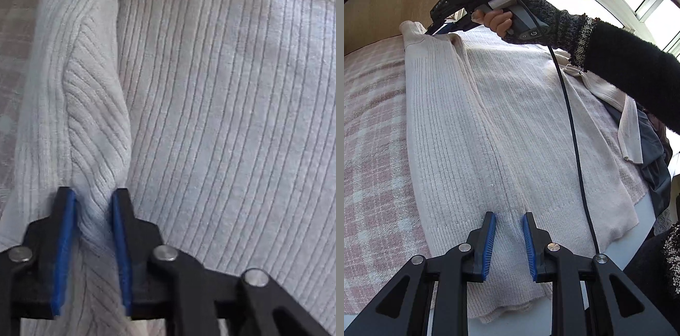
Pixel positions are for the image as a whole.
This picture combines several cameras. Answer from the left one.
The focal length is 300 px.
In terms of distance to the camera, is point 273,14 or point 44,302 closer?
point 44,302

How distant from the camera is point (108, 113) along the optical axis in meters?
0.13

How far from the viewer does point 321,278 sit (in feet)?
0.36

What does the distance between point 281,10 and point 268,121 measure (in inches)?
2.21

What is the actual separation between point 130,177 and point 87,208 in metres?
0.03

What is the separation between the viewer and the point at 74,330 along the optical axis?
13.5cm

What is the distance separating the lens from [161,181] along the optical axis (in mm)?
131

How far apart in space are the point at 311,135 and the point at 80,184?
10.0cm

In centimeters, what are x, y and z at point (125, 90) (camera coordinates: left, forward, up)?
(2.0, 13.9, 3.7)

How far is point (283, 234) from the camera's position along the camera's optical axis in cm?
11.6

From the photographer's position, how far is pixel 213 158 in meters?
0.13

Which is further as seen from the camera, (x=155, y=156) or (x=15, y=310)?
(x=155, y=156)

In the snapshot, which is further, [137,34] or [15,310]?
[137,34]

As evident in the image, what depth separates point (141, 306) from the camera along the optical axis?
0.07 meters

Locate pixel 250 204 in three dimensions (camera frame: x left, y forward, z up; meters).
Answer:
(-0.034, 0.121, -0.016)

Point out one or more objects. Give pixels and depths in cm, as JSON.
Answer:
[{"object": "sleeve", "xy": [82, 66], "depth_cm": 12.4}]

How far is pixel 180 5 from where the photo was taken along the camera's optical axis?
138 mm

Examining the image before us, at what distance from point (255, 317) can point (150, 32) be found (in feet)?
0.43
